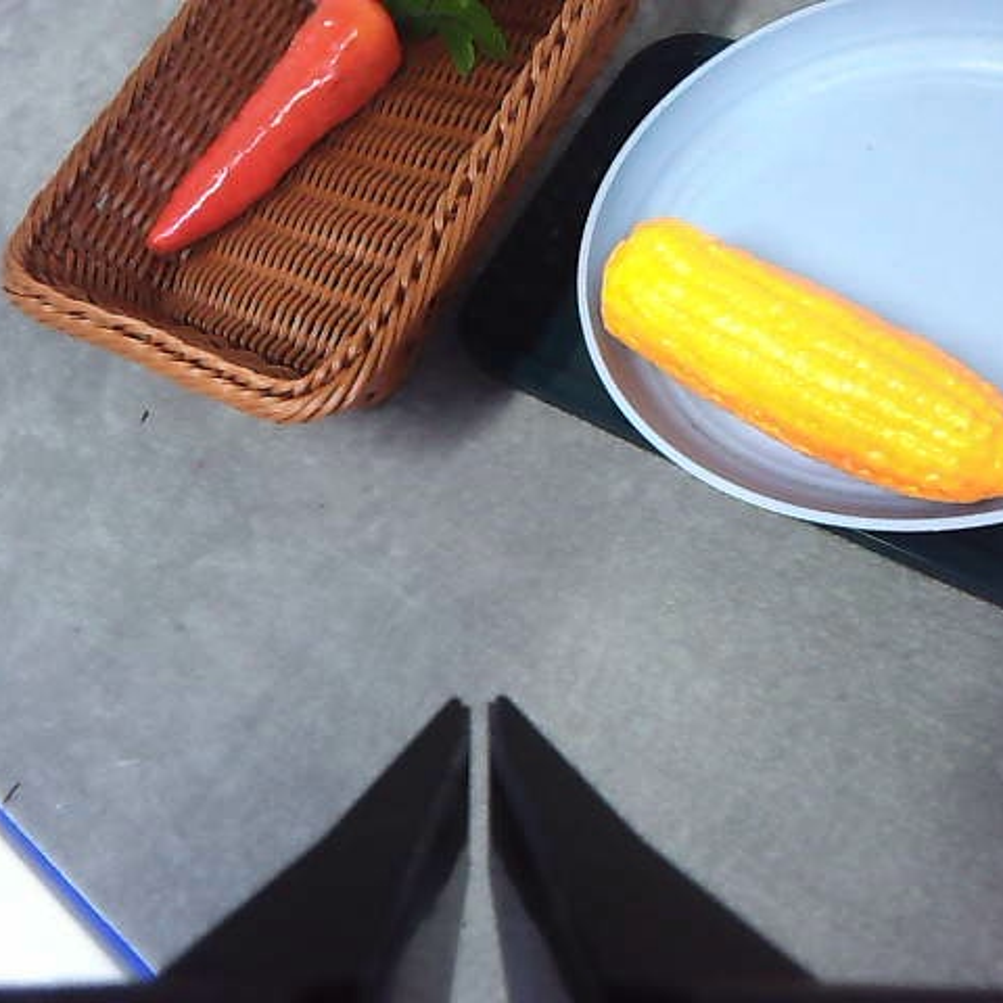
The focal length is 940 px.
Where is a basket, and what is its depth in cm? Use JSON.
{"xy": [287, 314], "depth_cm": 37.6}
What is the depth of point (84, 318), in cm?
34.4
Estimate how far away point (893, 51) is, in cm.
32.1
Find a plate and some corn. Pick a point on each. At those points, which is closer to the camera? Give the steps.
Plate: pixel (920, 155), depth ~ 31.4 cm
Corn: pixel (818, 370), depth ~ 25.6 cm
Depths: 25.6 < 31.4
Answer: corn
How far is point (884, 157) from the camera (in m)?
0.318
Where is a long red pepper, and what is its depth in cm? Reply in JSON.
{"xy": [343, 53], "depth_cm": 37.8}
